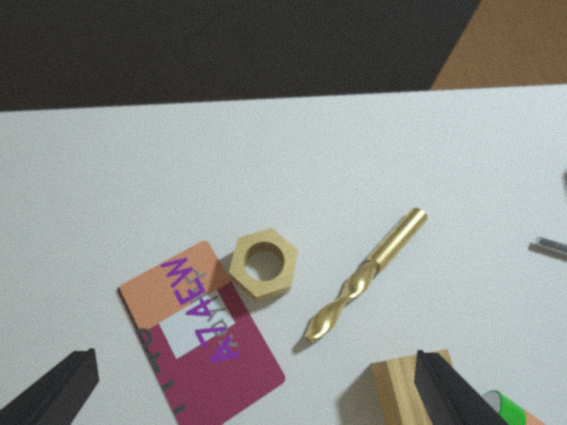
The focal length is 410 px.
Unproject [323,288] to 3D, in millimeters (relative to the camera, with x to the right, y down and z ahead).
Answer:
(22, 41, 220)

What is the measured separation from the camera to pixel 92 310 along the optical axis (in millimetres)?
210

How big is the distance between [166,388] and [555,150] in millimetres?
271

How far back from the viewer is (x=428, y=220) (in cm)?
23.8

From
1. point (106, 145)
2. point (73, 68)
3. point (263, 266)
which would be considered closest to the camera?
point (263, 266)

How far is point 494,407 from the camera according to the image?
0.599 feet

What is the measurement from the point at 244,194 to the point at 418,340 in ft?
0.41

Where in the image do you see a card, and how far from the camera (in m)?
(199, 337), 0.207 m

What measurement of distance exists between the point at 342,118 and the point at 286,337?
141mm

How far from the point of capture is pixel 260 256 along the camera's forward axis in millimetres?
225

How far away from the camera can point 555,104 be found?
0.903 ft

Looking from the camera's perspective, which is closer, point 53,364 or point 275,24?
point 53,364

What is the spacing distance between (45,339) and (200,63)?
574 mm

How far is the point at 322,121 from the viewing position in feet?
0.85

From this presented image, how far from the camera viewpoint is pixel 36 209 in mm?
229

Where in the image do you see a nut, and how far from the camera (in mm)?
(261, 244), 216 mm

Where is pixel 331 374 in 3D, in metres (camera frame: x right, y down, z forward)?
(0.024, 0.081, 0.204)

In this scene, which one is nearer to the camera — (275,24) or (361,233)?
(361,233)

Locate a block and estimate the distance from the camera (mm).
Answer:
[401,390], 176 mm

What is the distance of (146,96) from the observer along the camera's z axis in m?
0.75
